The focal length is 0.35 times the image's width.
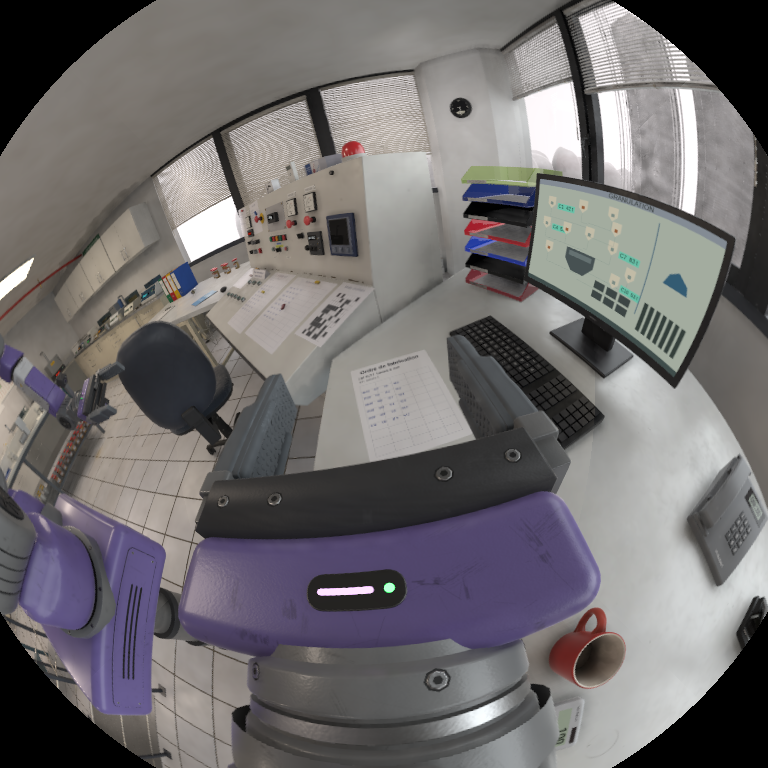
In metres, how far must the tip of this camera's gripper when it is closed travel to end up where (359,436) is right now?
0.423

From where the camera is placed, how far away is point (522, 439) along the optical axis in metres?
0.062

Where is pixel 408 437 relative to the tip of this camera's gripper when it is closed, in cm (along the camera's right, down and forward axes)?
(5.9, 11.2, 38.0)

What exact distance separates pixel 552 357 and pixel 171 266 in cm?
414.9

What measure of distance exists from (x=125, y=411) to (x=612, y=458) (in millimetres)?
4311

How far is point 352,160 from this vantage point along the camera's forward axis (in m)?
0.587

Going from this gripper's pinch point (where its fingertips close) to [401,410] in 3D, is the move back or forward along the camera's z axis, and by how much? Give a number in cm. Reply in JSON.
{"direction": "forward", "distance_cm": 43.4}

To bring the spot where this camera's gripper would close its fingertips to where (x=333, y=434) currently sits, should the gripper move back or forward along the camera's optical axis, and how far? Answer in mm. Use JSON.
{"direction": "forward", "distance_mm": 422}

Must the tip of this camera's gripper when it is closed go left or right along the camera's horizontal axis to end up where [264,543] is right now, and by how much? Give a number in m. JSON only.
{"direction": "left", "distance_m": 0.018}

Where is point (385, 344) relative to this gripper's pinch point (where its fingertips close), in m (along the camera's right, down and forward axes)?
(0.014, -0.110, 0.622)

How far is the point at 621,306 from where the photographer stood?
1.420ft

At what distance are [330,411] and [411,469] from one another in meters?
0.581

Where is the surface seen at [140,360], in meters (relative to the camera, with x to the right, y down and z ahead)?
(-0.909, -0.088, 0.712)

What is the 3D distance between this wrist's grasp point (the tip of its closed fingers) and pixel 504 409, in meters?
0.085

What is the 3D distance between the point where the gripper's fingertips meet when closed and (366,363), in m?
0.579

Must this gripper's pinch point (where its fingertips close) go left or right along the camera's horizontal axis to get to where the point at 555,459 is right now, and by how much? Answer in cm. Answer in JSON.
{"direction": "right", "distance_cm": 6.0}

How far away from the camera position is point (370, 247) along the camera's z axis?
0.733m

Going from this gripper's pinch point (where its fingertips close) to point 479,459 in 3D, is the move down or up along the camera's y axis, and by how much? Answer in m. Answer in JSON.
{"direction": "down", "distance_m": 0.023}

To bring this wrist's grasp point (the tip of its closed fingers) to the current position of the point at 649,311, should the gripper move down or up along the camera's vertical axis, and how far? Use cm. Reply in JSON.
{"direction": "up", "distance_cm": 15.1}

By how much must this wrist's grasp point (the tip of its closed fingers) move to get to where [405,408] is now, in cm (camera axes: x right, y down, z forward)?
(5.7, 5.9, 43.6)
